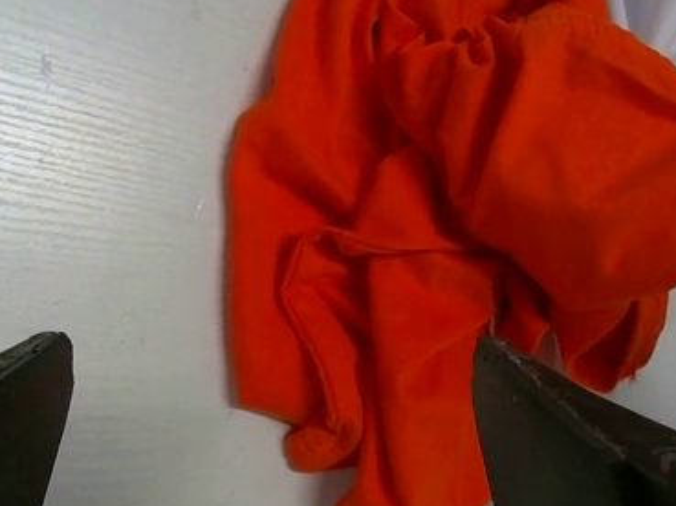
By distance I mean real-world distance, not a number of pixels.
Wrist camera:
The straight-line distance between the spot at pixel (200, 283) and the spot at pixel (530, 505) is 18 centimeters.
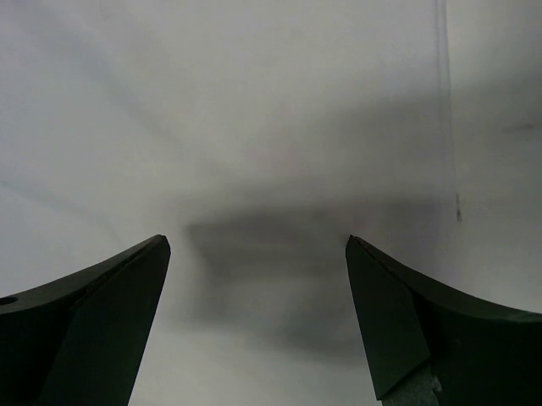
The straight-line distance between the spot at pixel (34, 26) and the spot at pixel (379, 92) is 16 centimeters.
